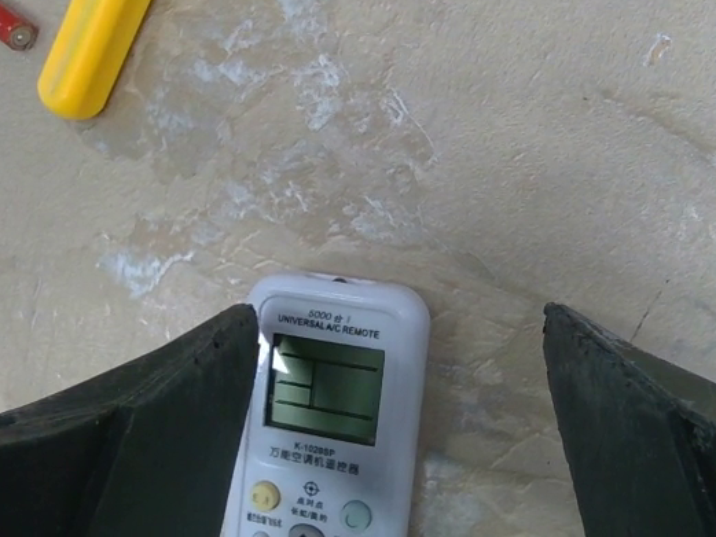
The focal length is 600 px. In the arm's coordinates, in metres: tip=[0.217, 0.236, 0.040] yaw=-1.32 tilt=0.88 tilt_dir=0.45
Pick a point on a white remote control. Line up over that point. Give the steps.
White remote control: pixel (325, 469)
Where the gripper would land: (405, 317)
Gap right in the image ≈ -0.021 m
Gap up in the image ≈ -0.040 m
Image right, in the arm's axes = (cos(yaw), sin(yaw)) = (cos(-1.32), sin(-1.32)) = (0.248, -0.969)
Image up, in the arm's axes = (-sin(yaw), cos(yaw)) = (0.969, 0.248)
Move = gap right · image right + gap up · image up = -0.021 · (0.248, -0.969) + (-0.040) · (0.969, 0.248) = (-0.044, 0.010) m
New position = tip + move = (0.217, 0.236) + (-0.044, 0.010) = (0.173, 0.246) m
Distance to move = √((-0.044)² + 0.010²) = 0.045 m
Lined up to begin with (within 0.02 m)? 0.045 ≥ 0.02, so no
